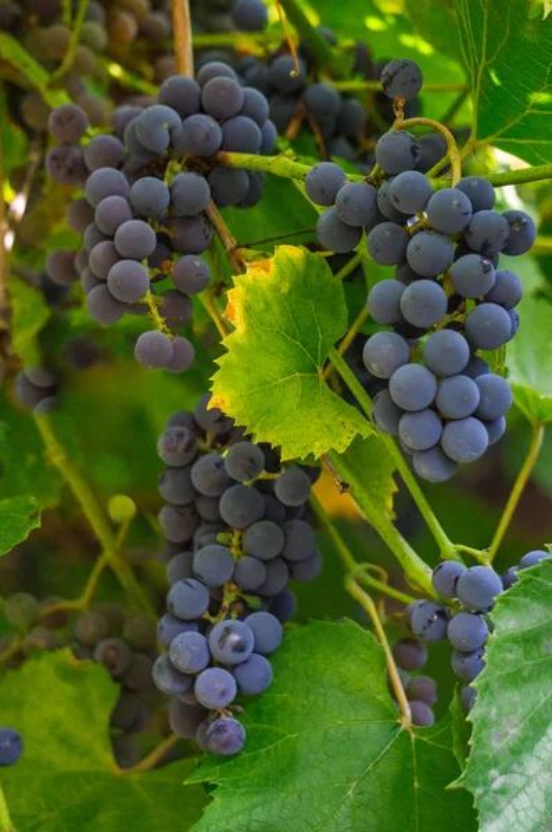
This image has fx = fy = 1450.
<question>what is distance of the grapevine leaf at 334,750 to the camera
Reply in plain English.</question>
<answer>From the viewpoint of this photo, the grapevine leaf at 334,750 is 0.500 metres away.</answer>
<question>Tell me the distance from the camera to the ripe blue grape at 429,254. Reply in plain English.</question>
<answer>The photo places the ripe blue grape at 429,254 at a depth of 0.442 metres.</answer>
<question>Camera distance of the yellow-green leaf at 287,357? Reply in plain English.</question>
<answer>The scene depth at the yellow-green leaf at 287,357 is 0.485 metres.</answer>
